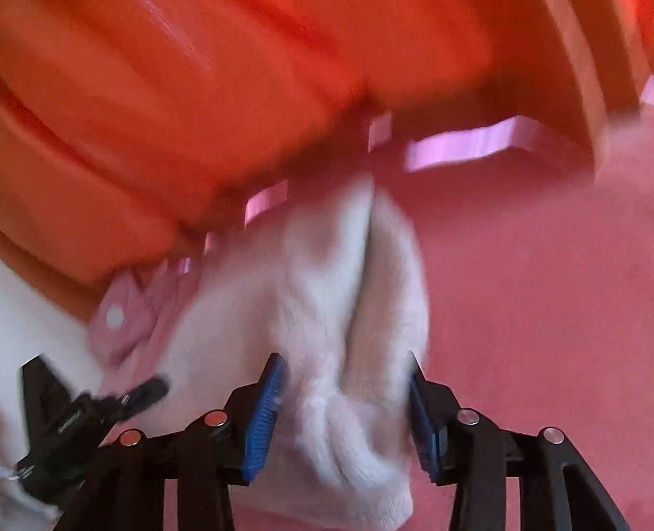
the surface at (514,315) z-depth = 16.0 centimeters
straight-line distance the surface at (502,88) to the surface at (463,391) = 31.9 centimeters
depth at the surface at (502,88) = 25.2 centimeters
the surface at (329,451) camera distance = 9.3 centimeters
